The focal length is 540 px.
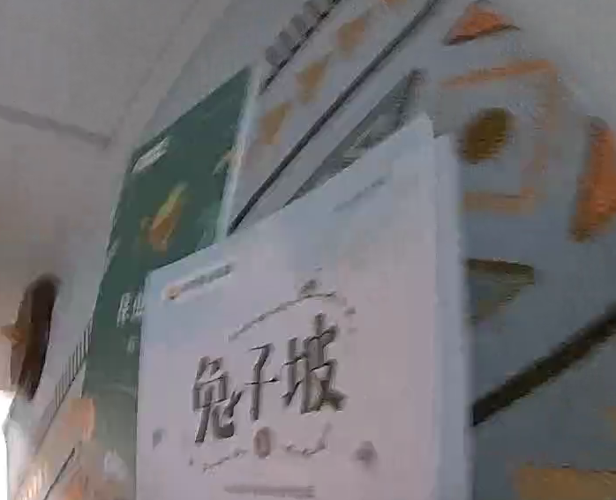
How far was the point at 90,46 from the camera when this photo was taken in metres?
0.438

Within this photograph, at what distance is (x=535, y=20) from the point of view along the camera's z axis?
13.8 centimetres

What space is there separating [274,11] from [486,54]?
6.47 inches

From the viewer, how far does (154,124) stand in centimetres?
38.8

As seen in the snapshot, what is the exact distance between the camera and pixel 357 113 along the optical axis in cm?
18.8

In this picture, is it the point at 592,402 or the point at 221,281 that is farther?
the point at 221,281

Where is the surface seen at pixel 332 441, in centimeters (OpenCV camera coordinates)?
(0.6, 5.1, 13.9)

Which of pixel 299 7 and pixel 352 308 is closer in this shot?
pixel 352 308

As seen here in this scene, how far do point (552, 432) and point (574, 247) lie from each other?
0.040 m

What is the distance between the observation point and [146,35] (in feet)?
1.459

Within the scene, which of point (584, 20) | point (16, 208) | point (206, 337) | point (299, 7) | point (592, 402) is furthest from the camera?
point (16, 208)

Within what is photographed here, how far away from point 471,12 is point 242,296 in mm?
128

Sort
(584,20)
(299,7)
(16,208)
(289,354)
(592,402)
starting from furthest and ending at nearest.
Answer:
(16,208), (299,7), (289,354), (584,20), (592,402)

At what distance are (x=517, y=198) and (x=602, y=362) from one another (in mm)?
46

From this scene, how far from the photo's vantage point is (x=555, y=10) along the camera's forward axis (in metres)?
0.133

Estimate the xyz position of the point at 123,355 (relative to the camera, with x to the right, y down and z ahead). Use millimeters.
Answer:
(-105, 56, 295)

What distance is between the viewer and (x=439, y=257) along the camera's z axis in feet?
0.437

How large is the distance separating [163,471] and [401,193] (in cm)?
15.2

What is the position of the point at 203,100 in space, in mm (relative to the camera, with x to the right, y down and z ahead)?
(-61, -93, 317)

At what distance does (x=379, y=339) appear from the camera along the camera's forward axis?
0.138m

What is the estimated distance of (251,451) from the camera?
167 millimetres

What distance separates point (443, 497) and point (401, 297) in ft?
0.169
